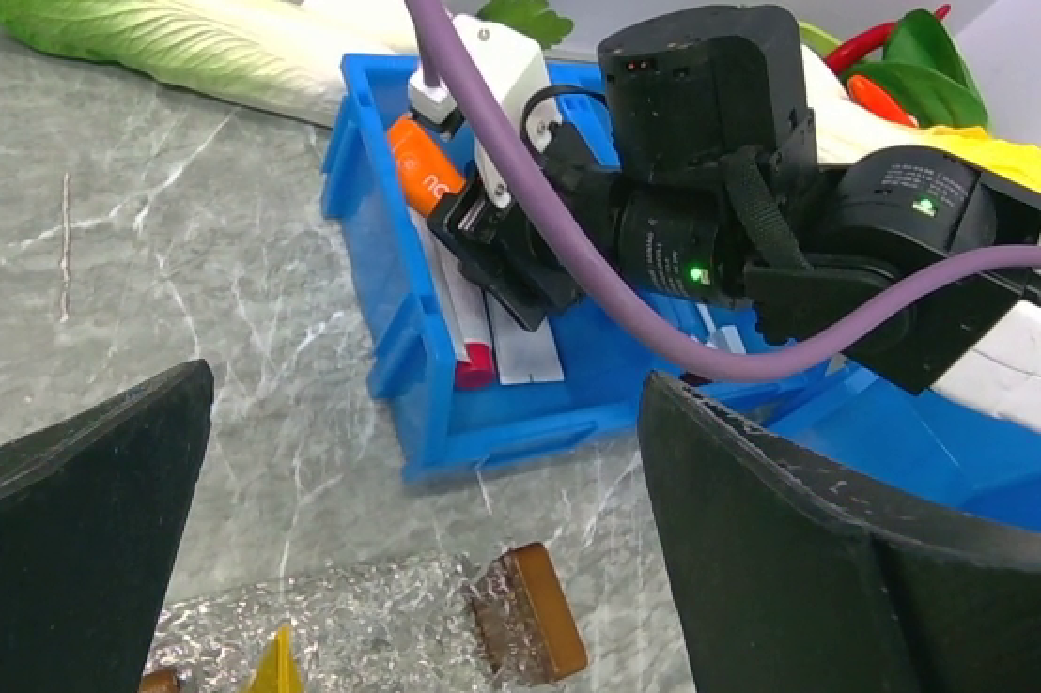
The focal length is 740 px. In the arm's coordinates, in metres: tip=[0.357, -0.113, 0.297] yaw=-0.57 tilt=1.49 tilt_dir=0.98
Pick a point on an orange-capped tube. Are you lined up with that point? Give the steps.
Orange-capped tube: pixel (427, 175)
Going straight down, the gripper lands at: (254, 631)
Offset right in the image ≈ 0.054 m
Offset up in the image ≈ 0.255 m
Image right, in the arm's axes = (cos(yaw), sin(yaw)) = (cos(-0.57), sin(-0.57)) = (0.842, -0.540)
Image up, in the arm's axes = (-sin(yaw), cos(yaw)) = (0.540, 0.842)
Move = offset right · image right + offset up · image up = 0.054 · (0.842, -0.540) + 0.255 · (0.540, 0.842) = (0.183, 0.186) m
Target = tip + move = (0.357, -0.113) + (0.183, 0.186) = (0.540, 0.073) m
Length of the move = √(0.183² + 0.186²) = 0.261 m
Lined up (within 0.02 m)? 0.261 ≥ 0.02, so no
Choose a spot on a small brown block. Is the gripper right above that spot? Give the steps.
Small brown block: pixel (519, 603)
Going straight down, the gripper lands at: (254, 631)
Offset right in the image ≈ 0.113 m
Offset up in the image ≈ 0.009 m
Image right, in the arm's axes = (cos(yaw), sin(yaw)) = (cos(-0.57), sin(-0.57)) = (0.842, -0.540)
Image up, in the arm's axes = (-sin(yaw), cos(yaw)) = (0.540, 0.842)
Move = offset right · image right + offset up · image up = 0.113 · (0.842, -0.540) + 0.009 · (0.540, 0.842) = (0.100, -0.053) m
Target = tip + move = (0.357, -0.113) + (0.100, -0.053) = (0.457, -0.166) m
Length of the move = √(0.100² + (-0.053)²) = 0.113 m
Lined up (within 0.02 m)? 0.113 ≥ 0.02, so no
